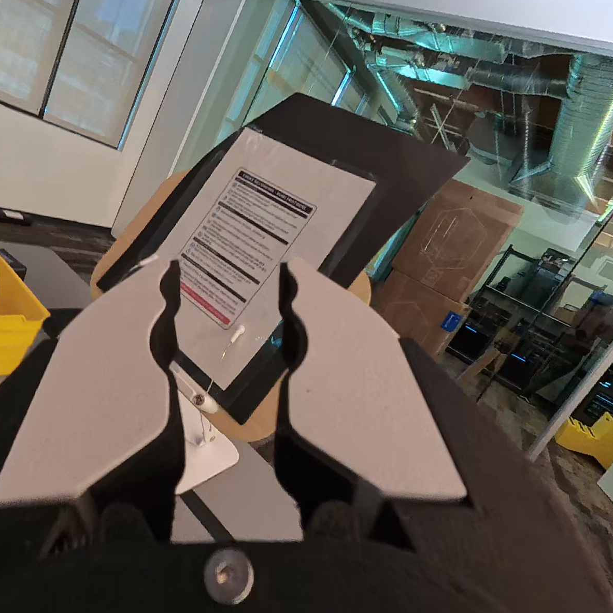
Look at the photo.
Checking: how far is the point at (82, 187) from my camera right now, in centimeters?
317.8 centimeters
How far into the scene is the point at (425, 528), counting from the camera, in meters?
0.065 meters
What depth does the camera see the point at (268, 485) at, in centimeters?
60.2 centimeters
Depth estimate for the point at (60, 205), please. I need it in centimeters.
309.6 centimeters
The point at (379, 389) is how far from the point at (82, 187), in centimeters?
378.0 centimeters
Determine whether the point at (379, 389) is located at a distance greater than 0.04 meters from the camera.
yep
